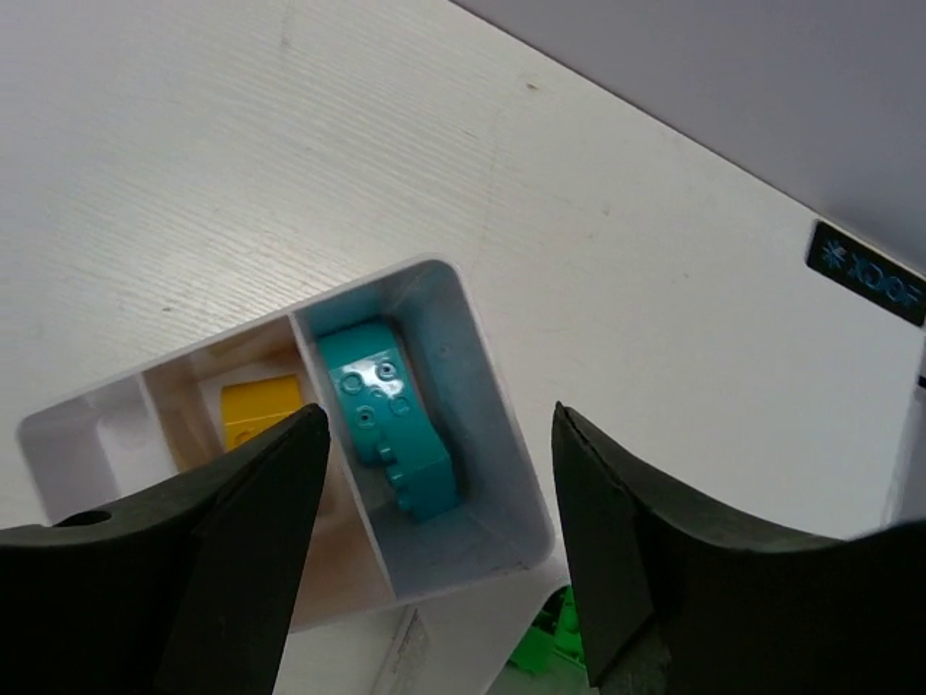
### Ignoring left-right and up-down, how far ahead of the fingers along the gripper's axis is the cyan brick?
2.2cm

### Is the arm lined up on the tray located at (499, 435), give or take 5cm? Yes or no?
yes

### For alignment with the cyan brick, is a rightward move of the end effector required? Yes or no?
no

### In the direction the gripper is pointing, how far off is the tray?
0.9cm

